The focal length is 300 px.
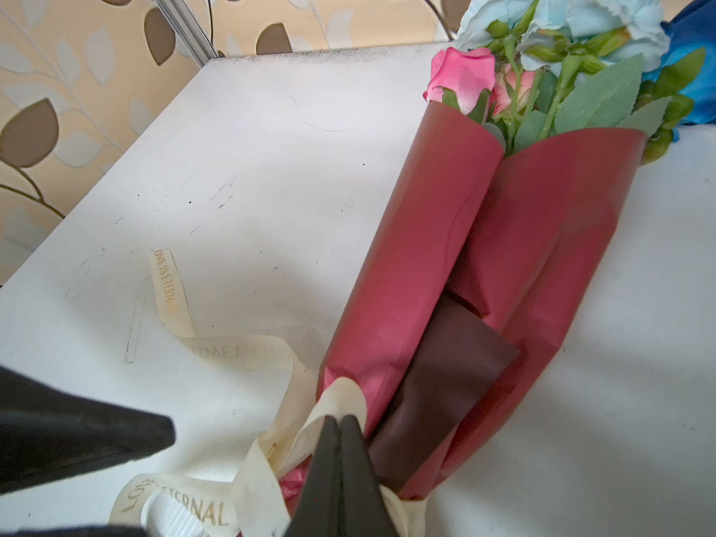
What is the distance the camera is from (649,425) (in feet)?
0.497

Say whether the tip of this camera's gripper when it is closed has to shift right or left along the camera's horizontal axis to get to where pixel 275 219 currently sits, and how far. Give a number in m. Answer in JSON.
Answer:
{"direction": "left", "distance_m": 0.077}

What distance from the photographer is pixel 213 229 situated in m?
0.323

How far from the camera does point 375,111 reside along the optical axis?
0.331 meters

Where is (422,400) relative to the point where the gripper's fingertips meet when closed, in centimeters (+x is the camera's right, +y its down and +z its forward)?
(3.5, 0.7, 4.2)

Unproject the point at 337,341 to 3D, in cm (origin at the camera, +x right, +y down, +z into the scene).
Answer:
(-1.1, 3.6, 16.1)

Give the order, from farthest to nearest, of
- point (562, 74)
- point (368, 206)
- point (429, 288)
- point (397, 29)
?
point (397, 29) → point (368, 206) → point (562, 74) → point (429, 288)

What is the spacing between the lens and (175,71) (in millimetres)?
587

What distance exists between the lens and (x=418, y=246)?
153 mm

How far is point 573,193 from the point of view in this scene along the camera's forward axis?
0.504ft

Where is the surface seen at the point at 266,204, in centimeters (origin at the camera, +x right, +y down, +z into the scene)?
(-9.8, -6.4, 31.4)

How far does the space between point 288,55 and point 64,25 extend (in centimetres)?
35.7

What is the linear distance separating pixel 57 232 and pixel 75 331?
0.759 feet

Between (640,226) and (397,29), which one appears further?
(397,29)

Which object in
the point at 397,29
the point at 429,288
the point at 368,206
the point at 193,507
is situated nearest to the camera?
the point at 429,288

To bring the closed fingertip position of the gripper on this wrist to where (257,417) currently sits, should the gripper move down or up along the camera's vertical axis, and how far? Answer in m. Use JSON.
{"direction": "down", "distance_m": 0.050}

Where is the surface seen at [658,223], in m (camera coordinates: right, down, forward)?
(0.180, -0.026, 0.191)

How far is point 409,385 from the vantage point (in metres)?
0.141

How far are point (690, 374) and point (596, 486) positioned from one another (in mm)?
69

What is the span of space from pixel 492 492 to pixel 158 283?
0.332m

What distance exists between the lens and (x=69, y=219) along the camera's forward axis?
0.446m

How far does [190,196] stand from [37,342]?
0.235 metres

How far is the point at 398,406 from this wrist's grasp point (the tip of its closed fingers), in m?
0.053

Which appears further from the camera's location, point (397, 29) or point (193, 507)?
point (397, 29)

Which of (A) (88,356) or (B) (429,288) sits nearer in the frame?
(B) (429,288)

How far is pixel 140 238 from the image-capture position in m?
0.360

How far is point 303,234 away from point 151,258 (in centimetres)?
19.8
